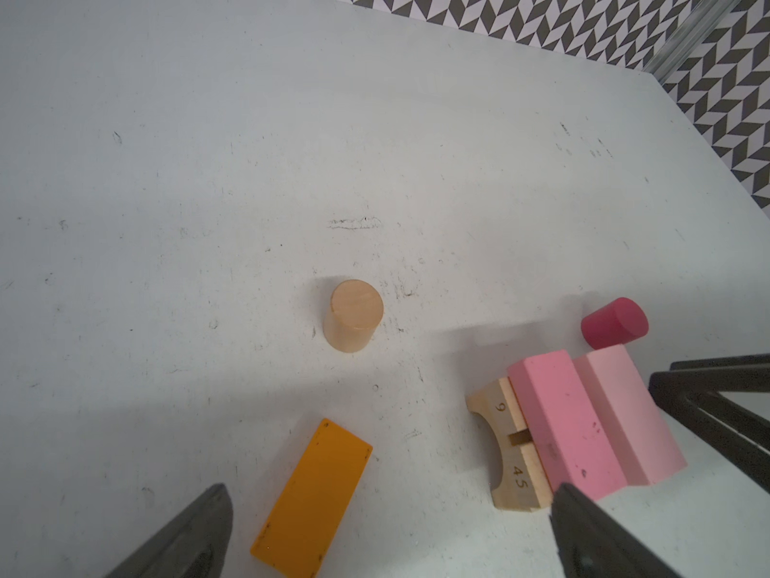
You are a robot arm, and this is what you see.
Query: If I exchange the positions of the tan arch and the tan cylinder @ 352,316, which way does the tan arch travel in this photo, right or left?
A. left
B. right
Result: A.
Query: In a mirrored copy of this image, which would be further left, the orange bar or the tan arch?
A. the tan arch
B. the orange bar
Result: A.
